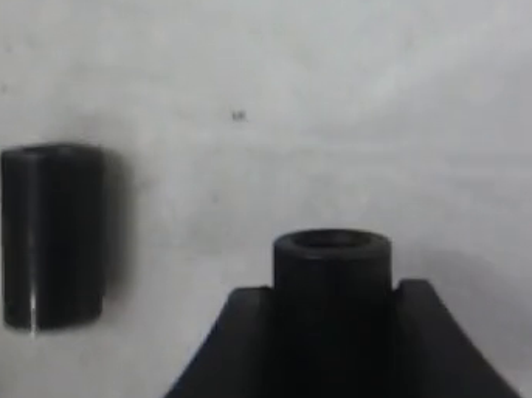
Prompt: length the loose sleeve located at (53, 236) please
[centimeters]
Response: 4.0 centimeters end to end.

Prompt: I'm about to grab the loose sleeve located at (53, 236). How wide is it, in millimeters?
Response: It measures about 23 millimeters.

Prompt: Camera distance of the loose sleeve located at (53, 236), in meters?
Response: 0.166 meters from the camera.

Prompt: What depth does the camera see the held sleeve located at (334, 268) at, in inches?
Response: About 4.1 inches.

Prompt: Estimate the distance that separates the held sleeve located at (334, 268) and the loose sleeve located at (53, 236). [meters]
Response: I'd say 0.086 meters.

